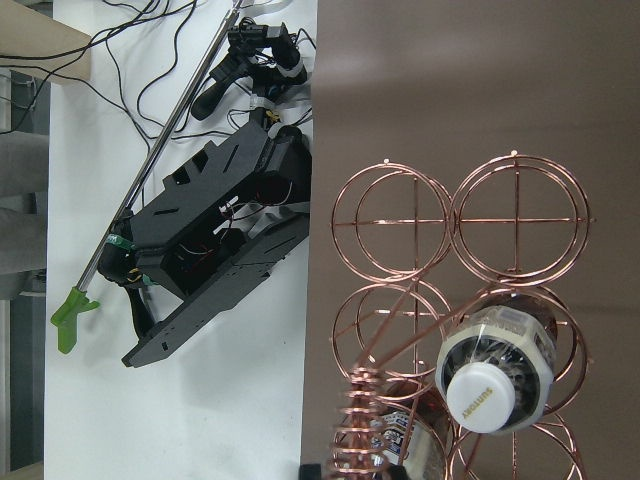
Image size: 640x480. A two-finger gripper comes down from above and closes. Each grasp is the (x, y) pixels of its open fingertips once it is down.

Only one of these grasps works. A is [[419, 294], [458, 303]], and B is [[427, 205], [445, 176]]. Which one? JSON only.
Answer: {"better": "B", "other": "finger_hits_object"}

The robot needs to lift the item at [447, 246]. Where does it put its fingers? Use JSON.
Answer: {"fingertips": [[429, 214], [480, 224]]}

